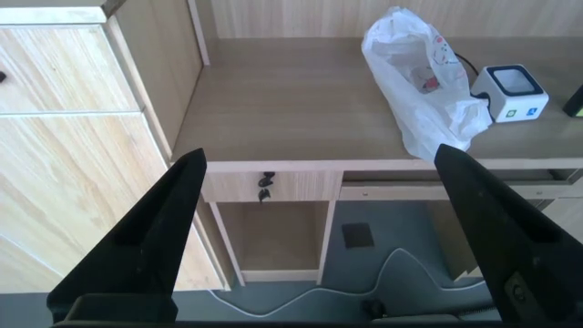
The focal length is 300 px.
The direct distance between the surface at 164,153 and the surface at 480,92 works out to 0.613 metres.
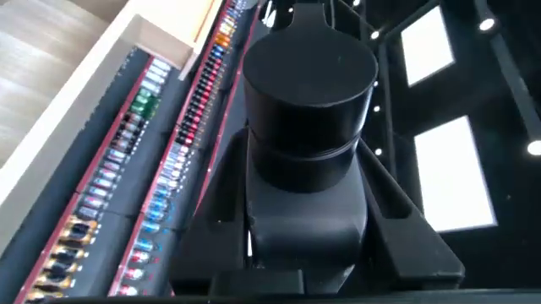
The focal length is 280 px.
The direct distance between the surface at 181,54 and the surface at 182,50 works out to 0.016 metres.
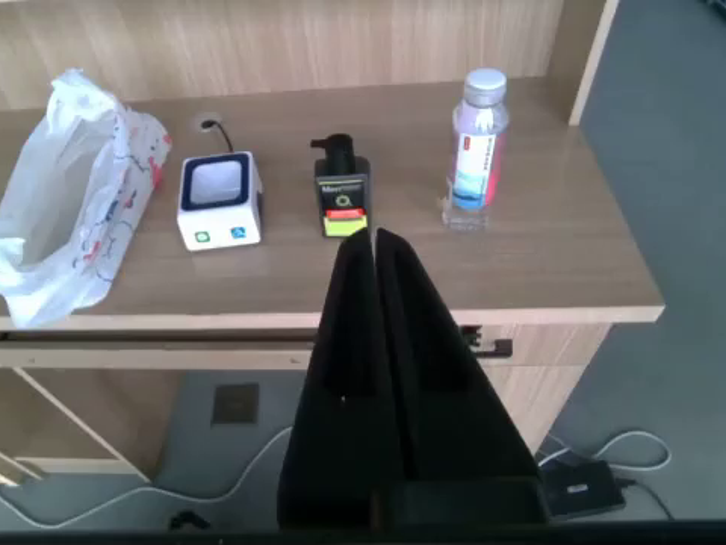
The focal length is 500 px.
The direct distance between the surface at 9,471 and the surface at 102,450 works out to 0.239 metres.
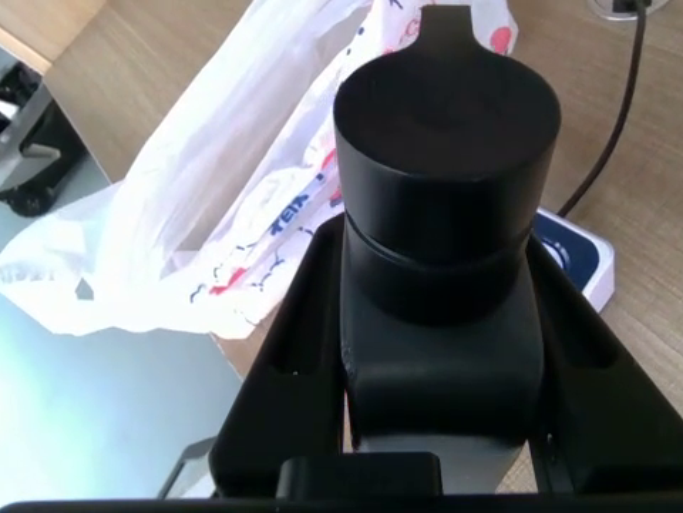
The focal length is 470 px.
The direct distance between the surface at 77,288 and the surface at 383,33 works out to 0.256 metres.
